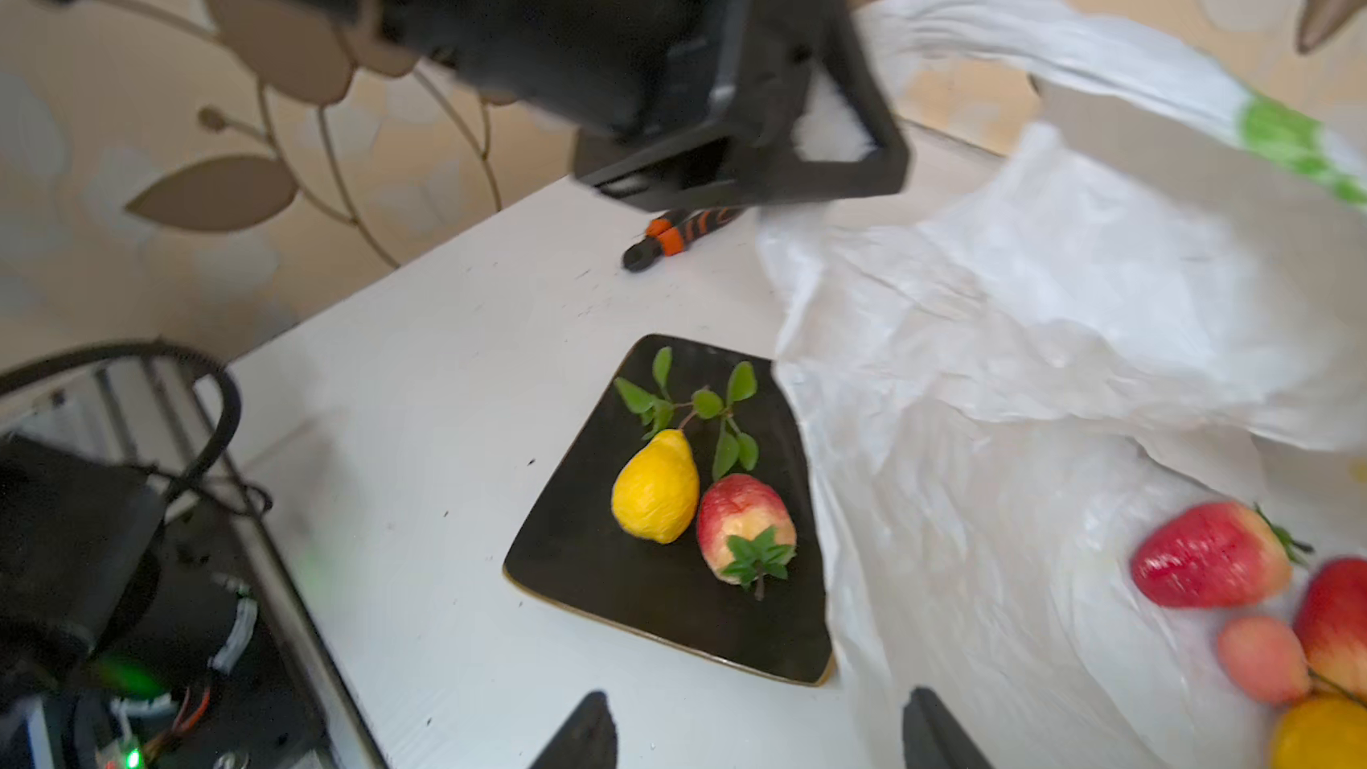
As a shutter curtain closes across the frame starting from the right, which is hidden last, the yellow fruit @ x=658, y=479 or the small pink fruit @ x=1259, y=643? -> the yellow fruit
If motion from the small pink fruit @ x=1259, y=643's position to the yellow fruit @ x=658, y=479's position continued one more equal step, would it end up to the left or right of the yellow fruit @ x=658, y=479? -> left
